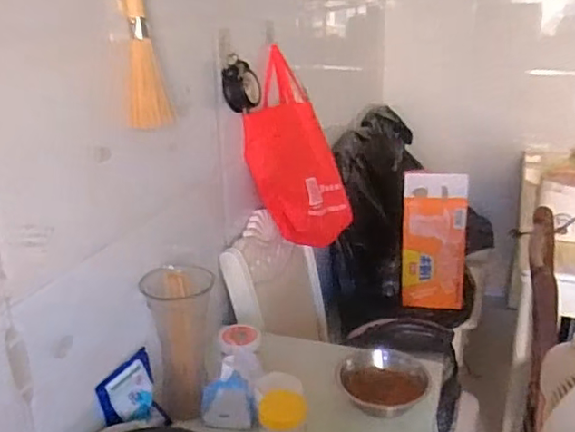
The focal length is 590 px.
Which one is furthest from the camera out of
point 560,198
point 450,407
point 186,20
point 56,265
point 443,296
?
point 443,296

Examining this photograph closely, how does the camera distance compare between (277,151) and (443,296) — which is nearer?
(277,151)

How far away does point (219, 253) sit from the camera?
1.239 m

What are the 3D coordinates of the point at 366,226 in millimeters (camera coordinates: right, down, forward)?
(266, 35, 1987)

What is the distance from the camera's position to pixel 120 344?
924 mm

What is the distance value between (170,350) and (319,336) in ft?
2.267

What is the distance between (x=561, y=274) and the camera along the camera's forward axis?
65.36 inches

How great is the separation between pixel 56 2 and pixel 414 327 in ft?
3.183

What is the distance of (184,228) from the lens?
107.6cm

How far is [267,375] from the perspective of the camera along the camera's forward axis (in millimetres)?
1027

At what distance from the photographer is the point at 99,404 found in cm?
88.2

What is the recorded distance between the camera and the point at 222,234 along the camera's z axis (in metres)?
1.245

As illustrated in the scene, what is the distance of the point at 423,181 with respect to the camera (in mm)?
1842

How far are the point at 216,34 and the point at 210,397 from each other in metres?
0.654

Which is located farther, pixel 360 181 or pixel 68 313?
pixel 360 181

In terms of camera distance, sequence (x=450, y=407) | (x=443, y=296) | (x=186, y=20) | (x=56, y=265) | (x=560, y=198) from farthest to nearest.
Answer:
(x=443, y=296), (x=560, y=198), (x=450, y=407), (x=186, y=20), (x=56, y=265)

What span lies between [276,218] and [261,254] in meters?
0.089

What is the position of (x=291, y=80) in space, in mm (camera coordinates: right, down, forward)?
(10, -320, 1401)

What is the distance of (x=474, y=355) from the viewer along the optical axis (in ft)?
7.642

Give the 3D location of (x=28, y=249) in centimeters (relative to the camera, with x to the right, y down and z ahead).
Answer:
(-31.3, 4.0, 71.8)

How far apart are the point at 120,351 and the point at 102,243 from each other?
0.183m

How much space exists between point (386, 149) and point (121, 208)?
139.8 centimetres

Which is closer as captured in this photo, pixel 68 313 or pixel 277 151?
pixel 68 313
